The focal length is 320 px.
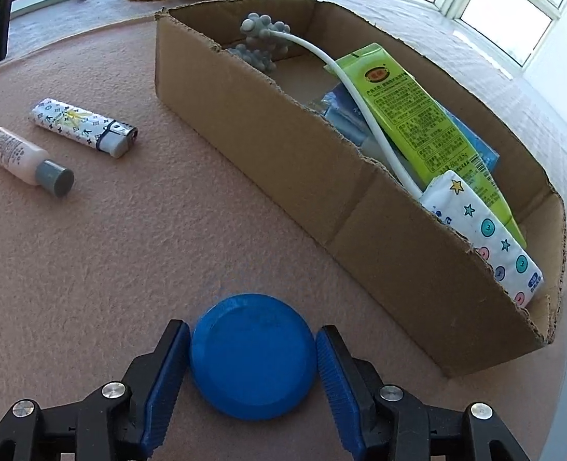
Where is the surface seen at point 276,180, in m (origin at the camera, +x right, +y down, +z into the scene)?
(-0.003, -0.024, 0.155)

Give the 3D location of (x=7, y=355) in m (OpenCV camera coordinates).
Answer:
(-0.115, 0.052, 0.089)

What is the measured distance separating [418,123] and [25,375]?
22.9 cm

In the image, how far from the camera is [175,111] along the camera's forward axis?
0.605 feet

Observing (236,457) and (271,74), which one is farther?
(271,74)

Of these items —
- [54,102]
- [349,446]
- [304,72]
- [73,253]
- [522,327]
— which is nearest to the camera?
[349,446]

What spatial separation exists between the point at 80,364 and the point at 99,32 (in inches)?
12.14

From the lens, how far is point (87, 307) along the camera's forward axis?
0.371ft

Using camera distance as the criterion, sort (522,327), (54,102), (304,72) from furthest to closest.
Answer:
1. (304,72)
2. (54,102)
3. (522,327)

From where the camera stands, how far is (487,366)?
0.117 meters

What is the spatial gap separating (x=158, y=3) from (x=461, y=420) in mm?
467

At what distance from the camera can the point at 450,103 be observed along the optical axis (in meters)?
0.219

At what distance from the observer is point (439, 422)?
6.8cm

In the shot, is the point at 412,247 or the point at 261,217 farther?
the point at 261,217

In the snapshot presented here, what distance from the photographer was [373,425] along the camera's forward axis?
0.069 meters

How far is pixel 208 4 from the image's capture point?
0.540ft

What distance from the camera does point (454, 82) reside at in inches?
8.25

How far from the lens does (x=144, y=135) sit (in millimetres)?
173

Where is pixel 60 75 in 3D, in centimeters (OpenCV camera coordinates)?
(-17.5, -12.9, 18.9)

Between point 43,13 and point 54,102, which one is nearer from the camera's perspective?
point 54,102

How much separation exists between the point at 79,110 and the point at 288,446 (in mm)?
213

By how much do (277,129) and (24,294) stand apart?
0.135m

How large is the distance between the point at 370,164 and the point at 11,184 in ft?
0.603
